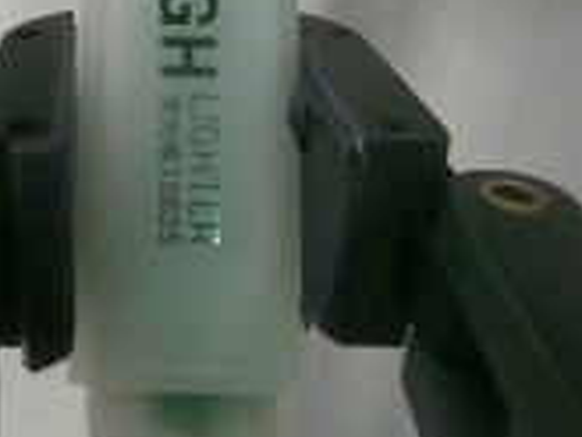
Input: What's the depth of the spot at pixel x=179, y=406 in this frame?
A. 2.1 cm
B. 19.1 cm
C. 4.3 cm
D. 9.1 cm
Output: D. 9.1 cm
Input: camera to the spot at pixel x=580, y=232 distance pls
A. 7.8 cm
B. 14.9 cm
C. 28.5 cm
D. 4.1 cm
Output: A. 7.8 cm
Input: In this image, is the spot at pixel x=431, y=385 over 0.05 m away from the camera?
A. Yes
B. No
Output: A. Yes
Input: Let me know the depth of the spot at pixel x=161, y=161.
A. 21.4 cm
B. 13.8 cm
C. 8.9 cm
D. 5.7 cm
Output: C. 8.9 cm
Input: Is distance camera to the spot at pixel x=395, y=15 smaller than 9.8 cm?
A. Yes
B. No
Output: B. No
